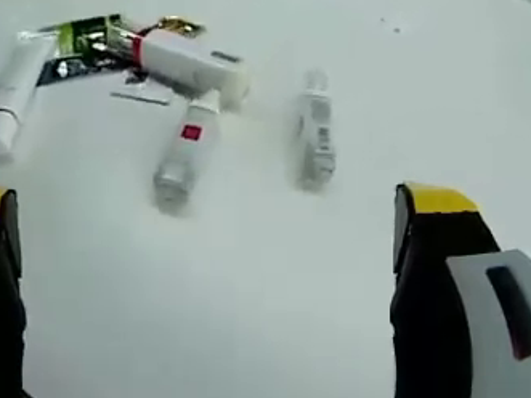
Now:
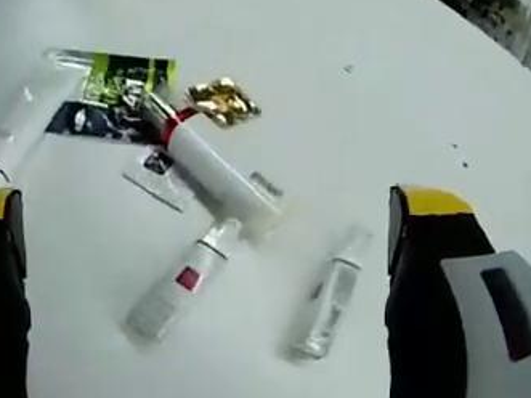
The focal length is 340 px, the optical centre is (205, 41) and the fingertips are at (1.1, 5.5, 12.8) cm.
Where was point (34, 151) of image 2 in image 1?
[33, 100]
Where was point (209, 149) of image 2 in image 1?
[174, 49]
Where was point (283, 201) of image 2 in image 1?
[244, 65]
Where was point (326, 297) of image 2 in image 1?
[310, 124]
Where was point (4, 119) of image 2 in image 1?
[1, 82]
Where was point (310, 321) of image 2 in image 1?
[306, 145]
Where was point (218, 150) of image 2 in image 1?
[181, 46]
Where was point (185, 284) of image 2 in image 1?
[191, 137]
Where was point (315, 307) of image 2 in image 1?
[305, 135]
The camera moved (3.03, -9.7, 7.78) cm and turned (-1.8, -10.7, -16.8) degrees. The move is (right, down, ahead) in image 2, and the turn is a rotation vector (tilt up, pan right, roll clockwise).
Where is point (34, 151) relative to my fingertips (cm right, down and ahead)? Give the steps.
Same point in image 1: (33, 100)
Lens distortion: too large to triangulate
Estimated depth ≈ 27.7 cm
Right of the camera ≈ -16.0 cm
Down from the camera ≈ 10.3 cm
From the fingertips = (right, down, depth) - fingertips = (-16.0, 10.3, 27.7) - (1.1, 5.5, 12.8) = (-17.1, 4.8, 14.9) cm
Between the fingers? no
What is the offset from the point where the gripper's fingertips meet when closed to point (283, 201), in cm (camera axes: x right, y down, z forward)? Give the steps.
Same point in image 1: (244, 65)
Lens distortion: too large to triangulate
Estimated depth ≈ 24.7 cm
Right of the camera ≈ 6.3 cm
Down from the camera ≈ 12.8 cm
From the fingertips = (right, down, depth) - fingertips = (6.3, 12.8, 24.7) - (1.1, 5.5, 12.8) = (5.2, 7.3, 11.9) cm
Between the fingers? no
